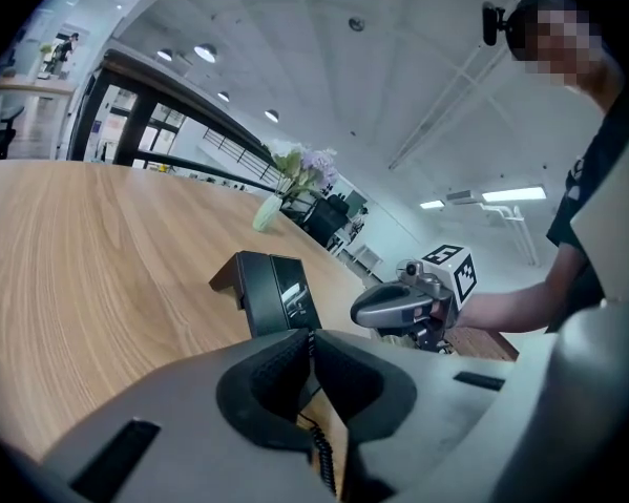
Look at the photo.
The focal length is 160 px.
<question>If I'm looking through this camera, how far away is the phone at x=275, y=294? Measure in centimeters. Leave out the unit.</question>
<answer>18.3</answer>
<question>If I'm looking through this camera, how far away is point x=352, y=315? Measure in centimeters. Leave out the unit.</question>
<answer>19.4</answer>
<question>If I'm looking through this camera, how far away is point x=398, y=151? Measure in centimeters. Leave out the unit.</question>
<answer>346.3</answer>
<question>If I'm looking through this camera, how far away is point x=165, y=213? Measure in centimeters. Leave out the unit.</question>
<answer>25.0</answer>
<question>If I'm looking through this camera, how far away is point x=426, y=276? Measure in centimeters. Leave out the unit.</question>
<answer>20.1</answer>
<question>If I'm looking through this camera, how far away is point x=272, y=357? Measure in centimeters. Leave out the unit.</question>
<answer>6.6</answer>
